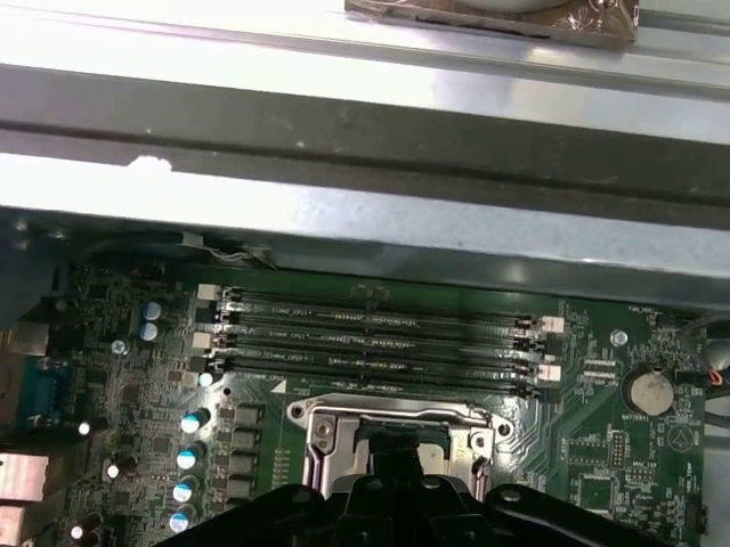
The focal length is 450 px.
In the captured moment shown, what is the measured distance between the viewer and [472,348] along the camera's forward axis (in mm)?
206

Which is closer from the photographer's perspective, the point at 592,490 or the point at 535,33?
the point at 592,490

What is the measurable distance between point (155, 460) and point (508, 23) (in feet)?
0.912

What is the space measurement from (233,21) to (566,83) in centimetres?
18.2

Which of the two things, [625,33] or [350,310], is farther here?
[625,33]

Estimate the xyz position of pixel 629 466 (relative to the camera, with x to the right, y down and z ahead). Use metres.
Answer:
(0.123, 0.087, 0.207)

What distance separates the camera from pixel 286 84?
23.7 cm

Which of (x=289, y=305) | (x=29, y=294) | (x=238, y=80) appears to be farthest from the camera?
(x=238, y=80)

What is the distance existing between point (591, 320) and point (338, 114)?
0.632ft

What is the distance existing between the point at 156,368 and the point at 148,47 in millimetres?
166

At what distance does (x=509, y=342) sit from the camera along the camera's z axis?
0.671 feet

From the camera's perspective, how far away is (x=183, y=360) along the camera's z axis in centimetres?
20.2

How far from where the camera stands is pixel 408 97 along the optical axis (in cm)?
24.0

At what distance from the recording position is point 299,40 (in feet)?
0.784

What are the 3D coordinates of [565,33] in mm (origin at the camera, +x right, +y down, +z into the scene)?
(109, -132, 241)

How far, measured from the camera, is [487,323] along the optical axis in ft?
0.677

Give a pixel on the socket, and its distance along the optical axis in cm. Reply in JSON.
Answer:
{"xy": [342, 427], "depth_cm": 19.6}

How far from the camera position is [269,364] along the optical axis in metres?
0.203
